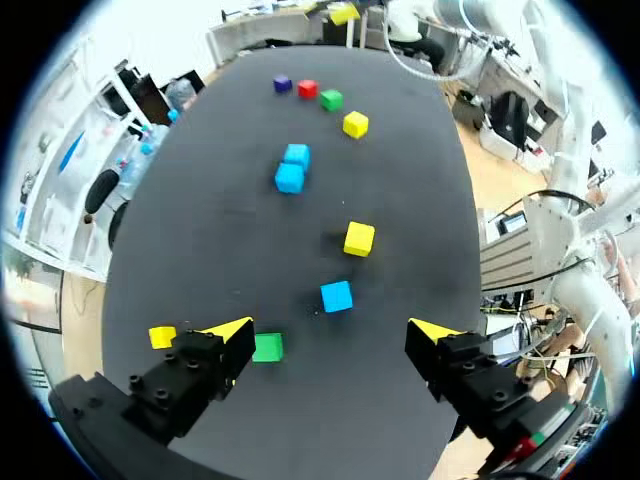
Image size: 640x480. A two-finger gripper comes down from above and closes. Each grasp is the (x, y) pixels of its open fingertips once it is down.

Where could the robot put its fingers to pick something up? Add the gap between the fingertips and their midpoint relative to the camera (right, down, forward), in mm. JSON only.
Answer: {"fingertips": [[333, 125], [376, 135]], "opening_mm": 79, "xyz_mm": [44, -199, 327]}

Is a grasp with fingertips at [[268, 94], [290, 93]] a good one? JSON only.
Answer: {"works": false, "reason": "misses"}

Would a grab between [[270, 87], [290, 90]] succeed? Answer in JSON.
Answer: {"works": true}

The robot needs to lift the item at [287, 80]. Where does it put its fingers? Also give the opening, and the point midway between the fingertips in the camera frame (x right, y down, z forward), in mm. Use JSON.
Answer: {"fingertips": [[272, 87], [293, 86]], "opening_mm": 51, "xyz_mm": [-108, -364, 377]}

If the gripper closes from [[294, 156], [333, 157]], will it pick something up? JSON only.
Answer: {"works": false, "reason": "finger_hits_object"}

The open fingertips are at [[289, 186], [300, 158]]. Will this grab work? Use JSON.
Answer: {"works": false, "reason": "too_narrow"}

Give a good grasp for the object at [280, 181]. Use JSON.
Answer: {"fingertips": [[271, 178], [317, 167]]}

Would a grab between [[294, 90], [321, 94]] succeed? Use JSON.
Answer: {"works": true}

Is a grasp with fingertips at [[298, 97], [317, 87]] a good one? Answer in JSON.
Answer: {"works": true}

